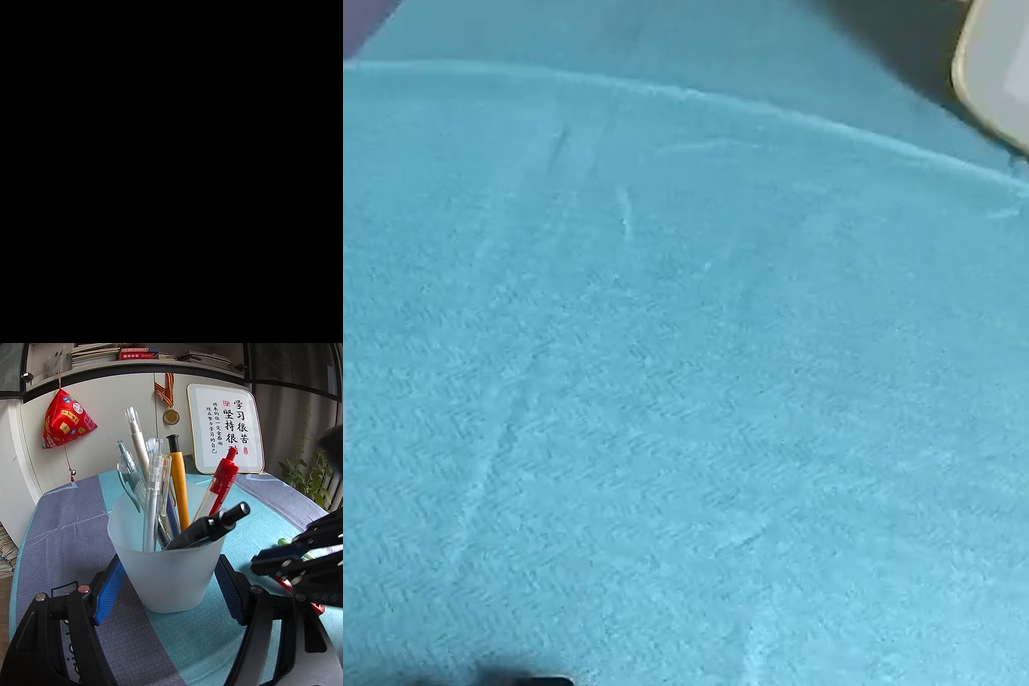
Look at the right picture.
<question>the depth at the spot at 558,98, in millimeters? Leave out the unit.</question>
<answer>234</answer>
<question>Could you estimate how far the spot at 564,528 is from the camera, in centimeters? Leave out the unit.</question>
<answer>14.1</answer>
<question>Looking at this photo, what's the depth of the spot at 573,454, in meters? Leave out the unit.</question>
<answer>0.151</answer>
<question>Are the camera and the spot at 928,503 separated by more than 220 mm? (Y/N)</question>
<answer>N</answer>
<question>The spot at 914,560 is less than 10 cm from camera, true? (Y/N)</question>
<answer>N</answer>
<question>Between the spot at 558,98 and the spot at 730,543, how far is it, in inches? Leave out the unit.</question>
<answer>6.0</answer>
